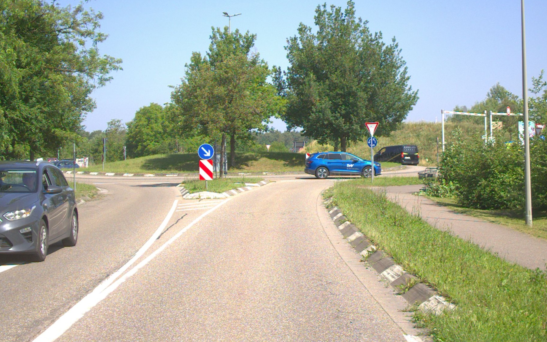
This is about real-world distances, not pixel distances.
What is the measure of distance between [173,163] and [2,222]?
56.2 metres

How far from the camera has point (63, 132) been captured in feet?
147

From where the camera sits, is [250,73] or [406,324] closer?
[406,324]

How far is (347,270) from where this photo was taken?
546 inches

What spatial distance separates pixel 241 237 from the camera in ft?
63.3

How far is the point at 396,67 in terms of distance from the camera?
7006cm

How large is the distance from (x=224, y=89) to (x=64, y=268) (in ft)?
127

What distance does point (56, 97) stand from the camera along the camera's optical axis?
145 feet

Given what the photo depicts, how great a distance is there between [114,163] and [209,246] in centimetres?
5749

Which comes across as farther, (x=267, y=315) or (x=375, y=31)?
(x=375, y=31)

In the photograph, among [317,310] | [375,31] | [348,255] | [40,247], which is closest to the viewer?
[317,310]

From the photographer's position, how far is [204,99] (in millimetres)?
51732

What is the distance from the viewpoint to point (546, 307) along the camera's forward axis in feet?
30.7

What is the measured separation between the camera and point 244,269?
13980mm

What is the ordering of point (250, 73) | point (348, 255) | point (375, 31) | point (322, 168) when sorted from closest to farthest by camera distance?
point (348, 255) → point (250, 73) → point (322, 168) → point (375, 31)

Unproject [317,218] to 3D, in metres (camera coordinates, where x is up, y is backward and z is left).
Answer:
(-1.16, -25.31, -1.08)

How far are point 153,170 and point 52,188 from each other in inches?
1987

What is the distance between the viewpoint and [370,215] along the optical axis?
22.8 metres

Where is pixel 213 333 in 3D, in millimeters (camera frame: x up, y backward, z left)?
(-1359, -8763, 510)

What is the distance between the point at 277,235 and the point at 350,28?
171 ft

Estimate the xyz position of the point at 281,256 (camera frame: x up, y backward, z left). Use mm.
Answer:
(-1287, -15660, -117)

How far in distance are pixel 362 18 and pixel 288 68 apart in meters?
6.28

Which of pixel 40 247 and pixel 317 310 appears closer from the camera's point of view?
pixel 317 310
